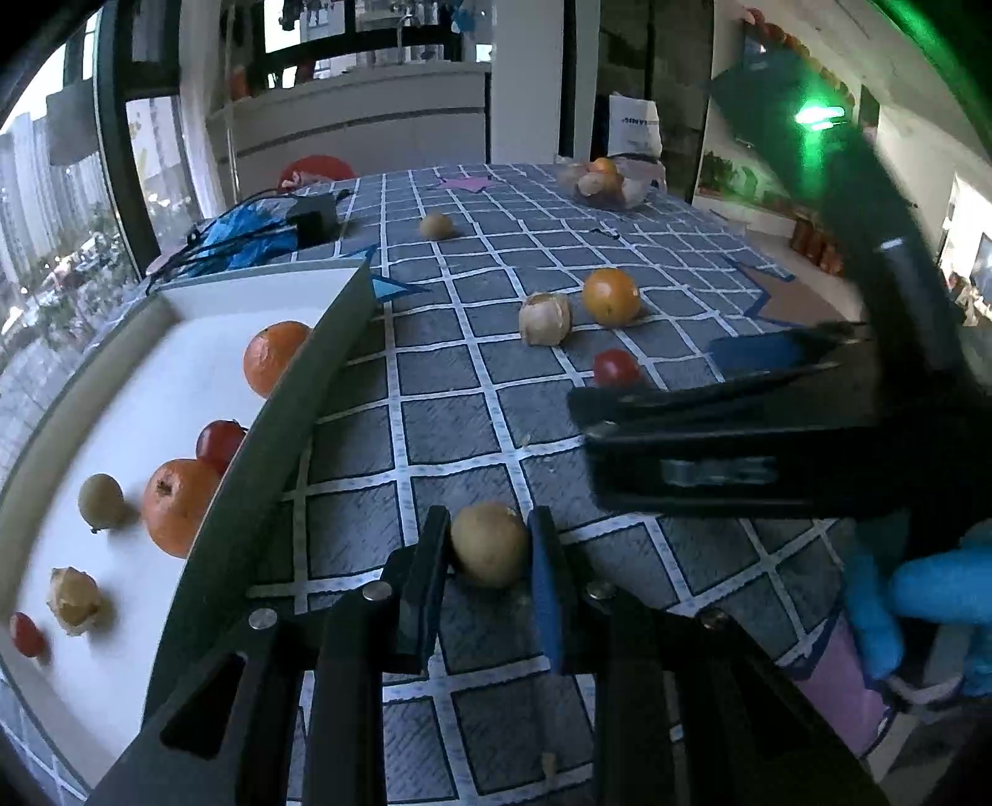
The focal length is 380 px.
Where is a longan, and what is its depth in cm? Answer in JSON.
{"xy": [490, 544], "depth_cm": 10.2}
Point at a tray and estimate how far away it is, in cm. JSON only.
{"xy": [273, 434], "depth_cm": 12.5}
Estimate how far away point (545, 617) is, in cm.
7.9
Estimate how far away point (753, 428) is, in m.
0.066
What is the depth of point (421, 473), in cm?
14.3
